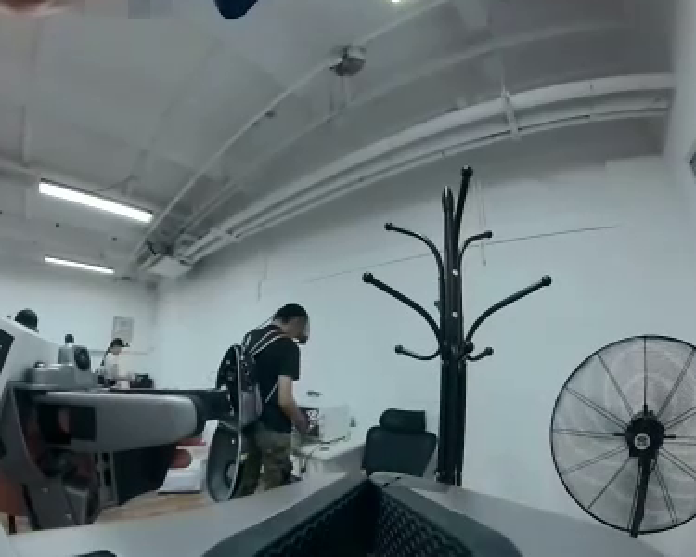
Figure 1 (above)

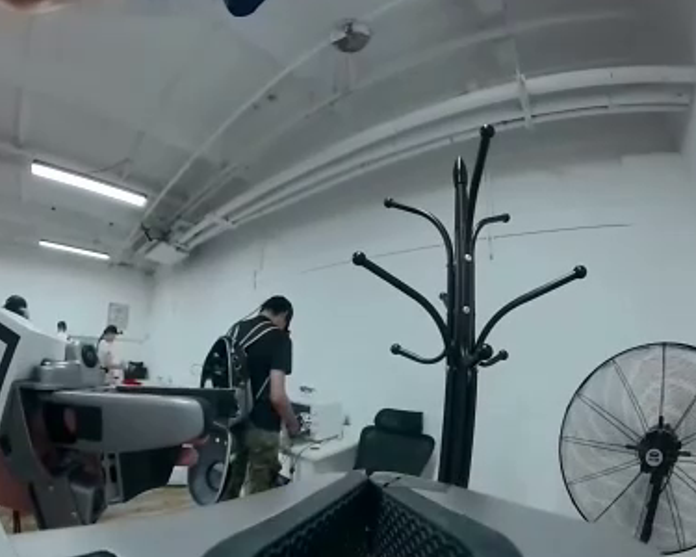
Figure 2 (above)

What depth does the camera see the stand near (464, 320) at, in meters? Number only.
0.43
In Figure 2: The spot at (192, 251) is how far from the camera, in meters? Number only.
4.46
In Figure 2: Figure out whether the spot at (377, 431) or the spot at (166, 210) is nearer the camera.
spot at (377, 431)
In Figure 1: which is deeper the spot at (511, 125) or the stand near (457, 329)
spot at (511, 125)
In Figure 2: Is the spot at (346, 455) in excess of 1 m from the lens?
yes
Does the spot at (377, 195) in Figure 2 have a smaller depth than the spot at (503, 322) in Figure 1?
no
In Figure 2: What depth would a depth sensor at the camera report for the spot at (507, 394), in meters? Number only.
1.35
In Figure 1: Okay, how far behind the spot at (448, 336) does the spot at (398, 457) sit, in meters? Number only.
0.97
